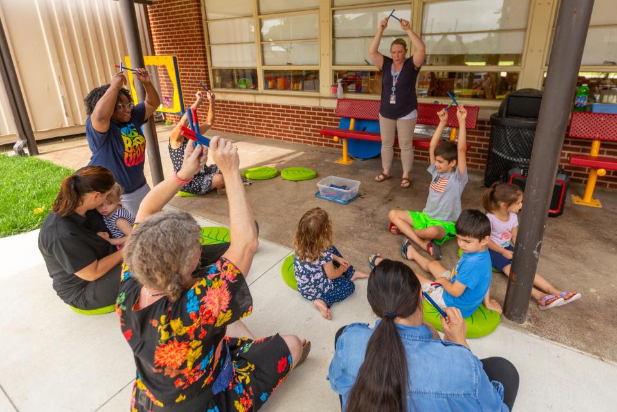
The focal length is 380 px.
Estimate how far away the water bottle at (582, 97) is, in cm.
411.7
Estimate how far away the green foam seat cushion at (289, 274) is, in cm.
295.3
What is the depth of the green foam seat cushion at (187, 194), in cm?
470.3
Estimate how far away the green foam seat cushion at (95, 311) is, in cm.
259.6
